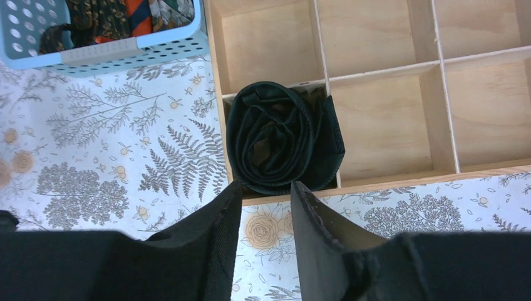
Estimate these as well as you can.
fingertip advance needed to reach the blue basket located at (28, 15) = 219 millimetres.
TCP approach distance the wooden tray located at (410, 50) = 201 millimetres.
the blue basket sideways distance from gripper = 259 millimetres to the left.
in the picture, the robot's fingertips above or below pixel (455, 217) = Above.
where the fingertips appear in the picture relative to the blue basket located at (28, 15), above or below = Below.
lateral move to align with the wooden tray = 160 millimetres to the right.
